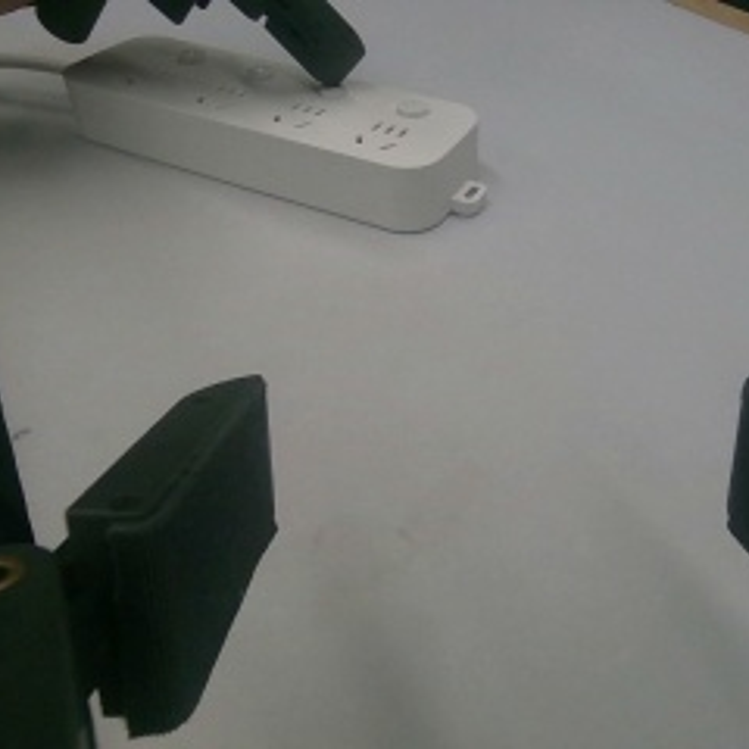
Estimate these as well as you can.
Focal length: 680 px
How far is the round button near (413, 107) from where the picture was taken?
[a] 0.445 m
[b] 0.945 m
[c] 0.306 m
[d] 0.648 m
c

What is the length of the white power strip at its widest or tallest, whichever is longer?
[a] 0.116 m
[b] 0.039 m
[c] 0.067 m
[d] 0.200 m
d

